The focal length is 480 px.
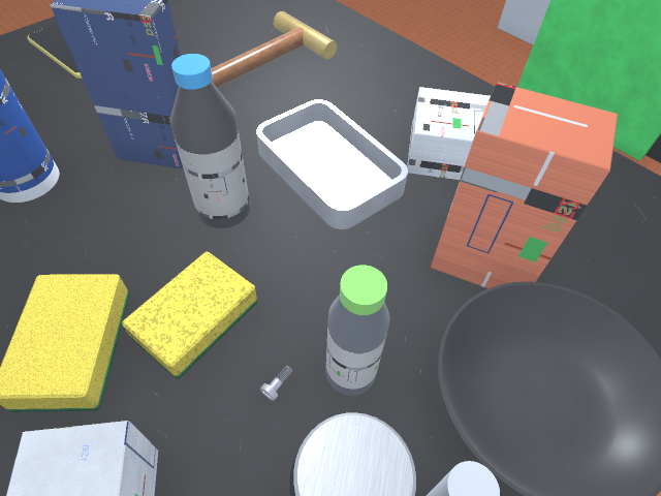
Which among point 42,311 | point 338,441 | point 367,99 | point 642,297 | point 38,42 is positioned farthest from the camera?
point 38,42

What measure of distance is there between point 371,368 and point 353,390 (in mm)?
38

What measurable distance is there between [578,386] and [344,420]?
9.87 inches

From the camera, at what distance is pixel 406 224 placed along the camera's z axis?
0.519 metres

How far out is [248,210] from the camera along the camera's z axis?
0.520 meters

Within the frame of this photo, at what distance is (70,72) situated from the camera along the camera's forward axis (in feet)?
2.165

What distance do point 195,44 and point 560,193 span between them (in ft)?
1.887

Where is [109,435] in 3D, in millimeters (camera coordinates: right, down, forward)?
(-141, 120, 309)

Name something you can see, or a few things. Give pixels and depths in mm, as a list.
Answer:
- box [127,71]: 463 mm
- tray [332,162]: 568 mm
- bottle [209,145]: 419 mm

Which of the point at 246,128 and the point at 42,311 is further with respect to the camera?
the point at 246,128

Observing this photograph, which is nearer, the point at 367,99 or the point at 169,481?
the point at 169,481

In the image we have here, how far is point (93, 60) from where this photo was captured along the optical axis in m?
0.460

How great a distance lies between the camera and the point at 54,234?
49.9 centimetres

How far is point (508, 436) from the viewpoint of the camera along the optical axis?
385 millimetres

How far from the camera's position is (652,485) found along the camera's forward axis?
335mm

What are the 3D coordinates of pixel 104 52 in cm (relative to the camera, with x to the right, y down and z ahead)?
(-21.0, -18.2, 45.0)

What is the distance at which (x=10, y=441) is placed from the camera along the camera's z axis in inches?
14.85

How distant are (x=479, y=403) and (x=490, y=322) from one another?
71 millimetres
